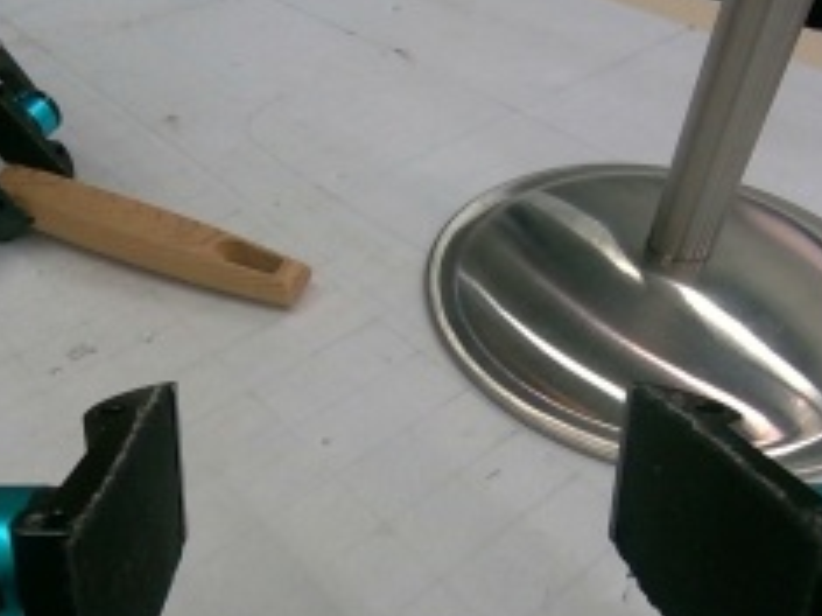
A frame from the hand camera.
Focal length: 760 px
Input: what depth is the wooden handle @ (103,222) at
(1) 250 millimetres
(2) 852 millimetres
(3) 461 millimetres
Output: (1) 250 millimetres
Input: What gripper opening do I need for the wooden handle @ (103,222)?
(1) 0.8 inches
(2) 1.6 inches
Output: (1) 0.8 inches
